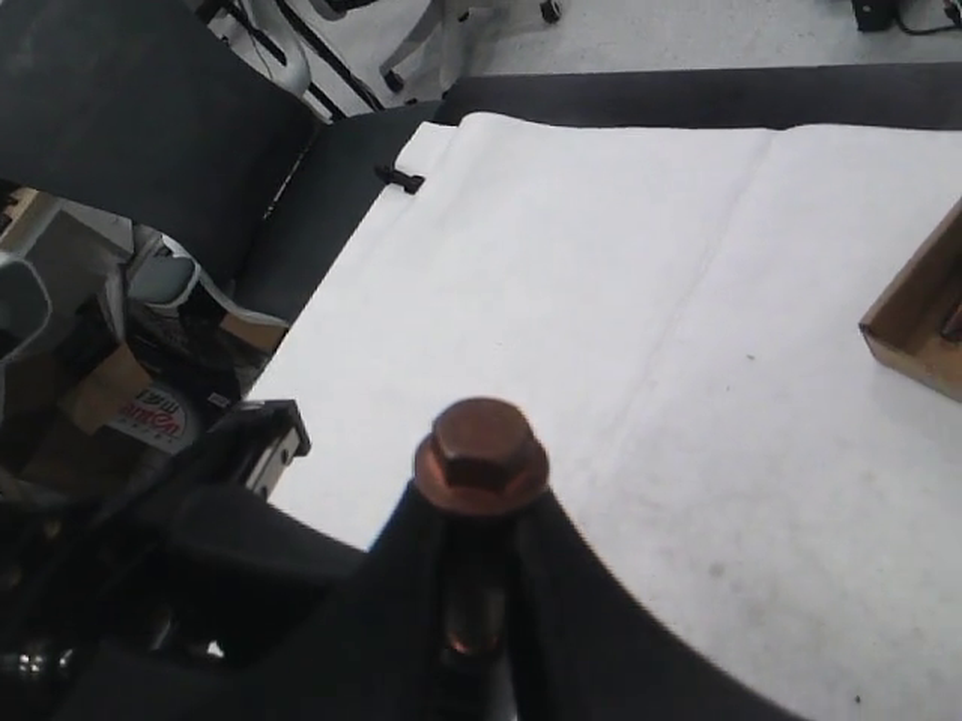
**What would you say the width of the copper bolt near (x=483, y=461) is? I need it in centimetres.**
1.9

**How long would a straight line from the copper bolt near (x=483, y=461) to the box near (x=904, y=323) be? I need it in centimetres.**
37.6

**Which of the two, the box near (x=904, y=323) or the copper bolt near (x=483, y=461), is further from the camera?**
box

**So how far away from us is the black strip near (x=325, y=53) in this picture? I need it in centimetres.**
203.4

